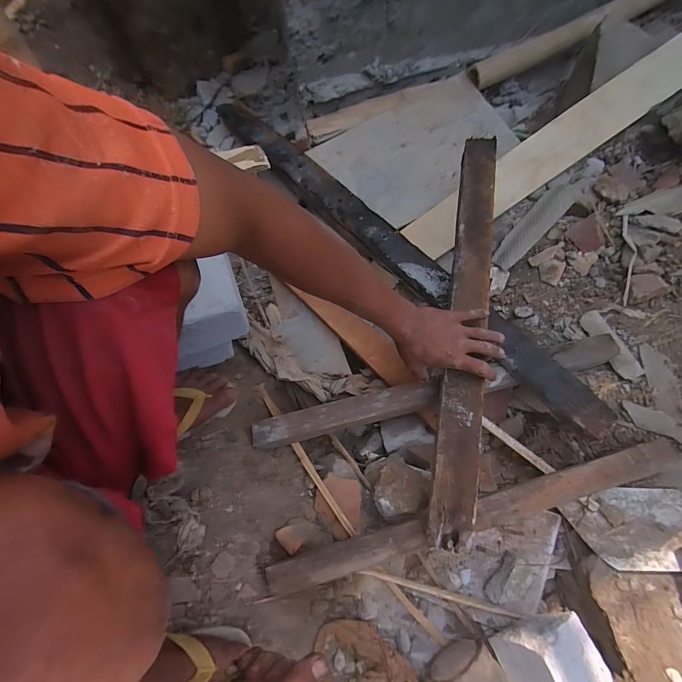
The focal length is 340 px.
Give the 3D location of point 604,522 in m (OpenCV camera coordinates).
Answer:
(0.391, 0.269, 0.507)

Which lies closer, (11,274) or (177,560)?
(11,274)

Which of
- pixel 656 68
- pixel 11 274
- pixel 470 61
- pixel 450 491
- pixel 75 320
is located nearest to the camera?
pixel 11 274

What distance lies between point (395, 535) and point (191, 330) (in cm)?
40.5

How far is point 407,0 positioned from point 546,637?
1112 millimetres

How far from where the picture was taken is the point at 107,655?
13.7cm

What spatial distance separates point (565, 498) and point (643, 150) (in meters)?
0.768

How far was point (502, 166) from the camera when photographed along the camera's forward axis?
74.0cm

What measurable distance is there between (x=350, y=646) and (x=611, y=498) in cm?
44.5

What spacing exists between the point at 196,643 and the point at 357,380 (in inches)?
17.11

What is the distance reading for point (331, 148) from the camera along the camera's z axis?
33.08 inches

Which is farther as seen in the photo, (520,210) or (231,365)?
(520,210)

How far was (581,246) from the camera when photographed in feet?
2.191

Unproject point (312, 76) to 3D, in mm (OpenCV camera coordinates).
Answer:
(-64, -585, 755)

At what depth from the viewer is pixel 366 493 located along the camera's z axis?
1.975 ft

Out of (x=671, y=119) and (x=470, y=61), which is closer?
(x=671, y=119)

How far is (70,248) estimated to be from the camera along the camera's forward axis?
0.166 m

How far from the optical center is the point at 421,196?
79.8 centimetres

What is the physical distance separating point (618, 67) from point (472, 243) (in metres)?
0.655

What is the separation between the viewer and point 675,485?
498 millimetres

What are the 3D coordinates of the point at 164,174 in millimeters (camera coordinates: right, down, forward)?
(-97, -91, 187)

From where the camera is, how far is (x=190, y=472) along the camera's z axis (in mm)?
533

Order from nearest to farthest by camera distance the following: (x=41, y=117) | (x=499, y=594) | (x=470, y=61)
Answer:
1. (x=41, y=117)
2. (x=499, y=594)
3. (x=470, y=61)
